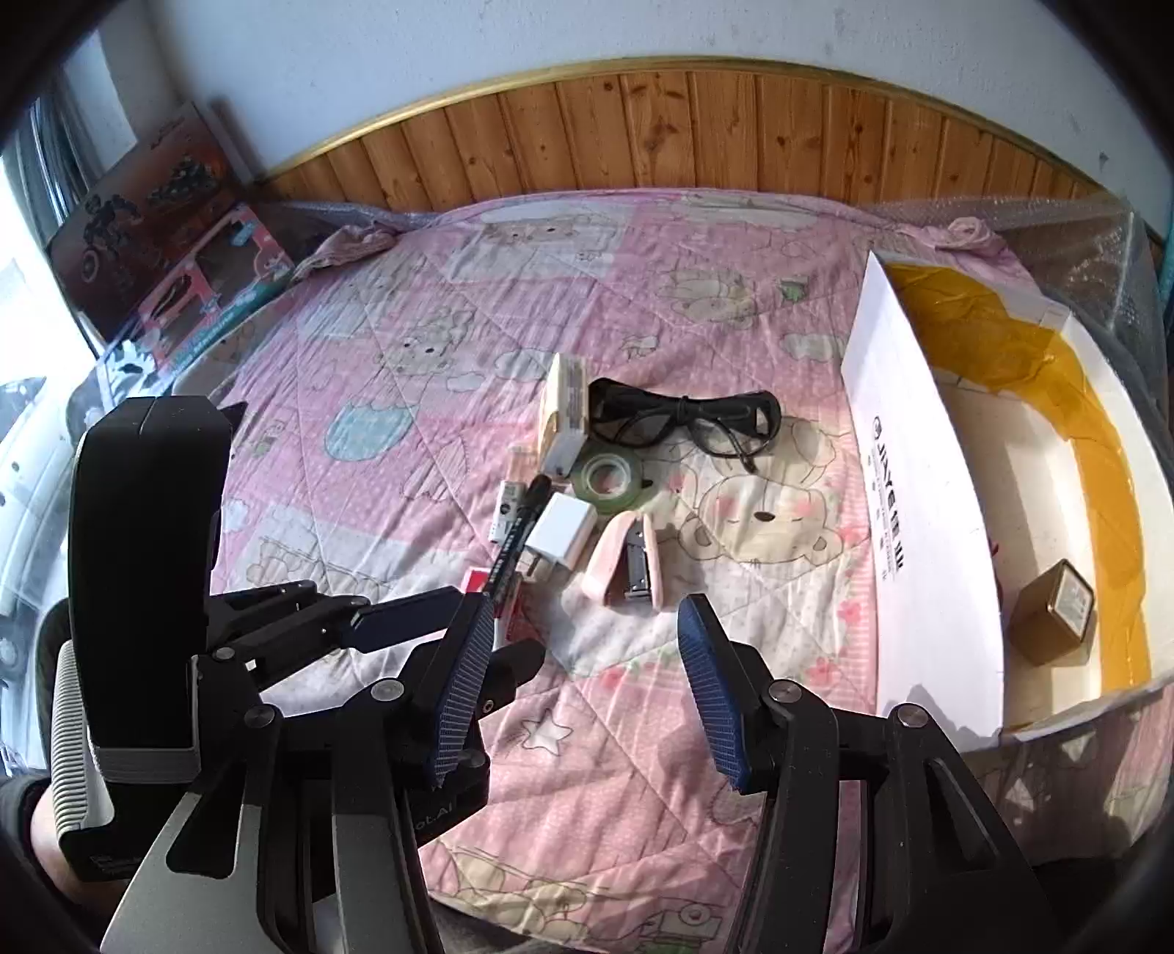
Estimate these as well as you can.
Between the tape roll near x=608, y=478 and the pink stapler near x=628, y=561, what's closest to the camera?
The pink stapler, I think.

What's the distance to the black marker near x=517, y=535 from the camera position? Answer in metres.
That's 0.282 m.

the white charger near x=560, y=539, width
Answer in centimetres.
That'd be about 3.4 cm.

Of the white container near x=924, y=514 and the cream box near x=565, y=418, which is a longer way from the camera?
The cream box is further.

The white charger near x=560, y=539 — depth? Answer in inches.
I'd estimate 10.9 in.

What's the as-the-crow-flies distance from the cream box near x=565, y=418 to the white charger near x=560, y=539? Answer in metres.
Straight line: 0.077 m.

